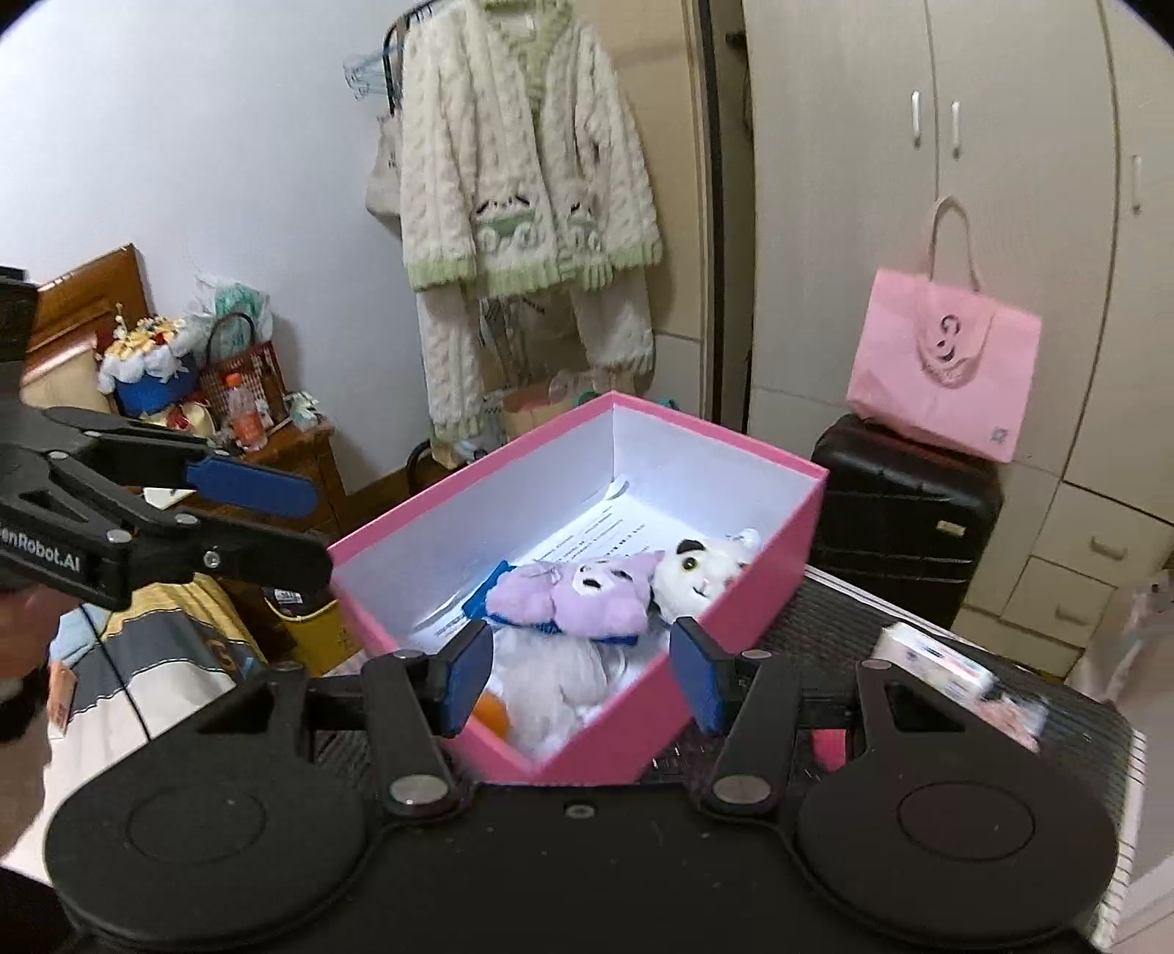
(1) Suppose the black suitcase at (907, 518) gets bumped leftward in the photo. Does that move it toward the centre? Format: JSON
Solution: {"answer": "yes"}
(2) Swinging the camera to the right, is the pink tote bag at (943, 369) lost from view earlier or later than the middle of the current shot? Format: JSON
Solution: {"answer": "later"}
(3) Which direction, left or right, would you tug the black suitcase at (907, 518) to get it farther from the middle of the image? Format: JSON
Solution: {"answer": "right"}
